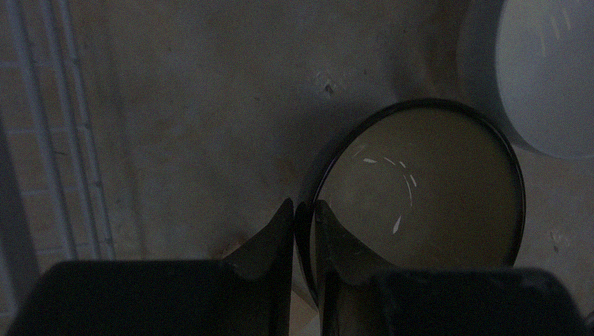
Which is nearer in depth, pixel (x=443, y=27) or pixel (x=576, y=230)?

pixel (x=443, y=27)

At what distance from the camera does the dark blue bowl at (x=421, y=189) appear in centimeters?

approximately 19.2 centimetres

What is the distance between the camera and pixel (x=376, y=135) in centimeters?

approximately 17.4 centimetres

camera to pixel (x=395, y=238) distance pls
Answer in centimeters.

approximately 20.1 centimetres

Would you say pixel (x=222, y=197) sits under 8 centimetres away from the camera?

no

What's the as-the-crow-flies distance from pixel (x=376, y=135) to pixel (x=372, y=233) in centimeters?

approximately 6.7 centimetres

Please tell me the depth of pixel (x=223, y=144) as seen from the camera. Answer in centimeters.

approximately 18.9 centimetres

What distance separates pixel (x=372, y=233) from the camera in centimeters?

approximately 20.1 centimetres

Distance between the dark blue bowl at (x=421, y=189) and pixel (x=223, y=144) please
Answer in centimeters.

approximately 12.4 centimetres

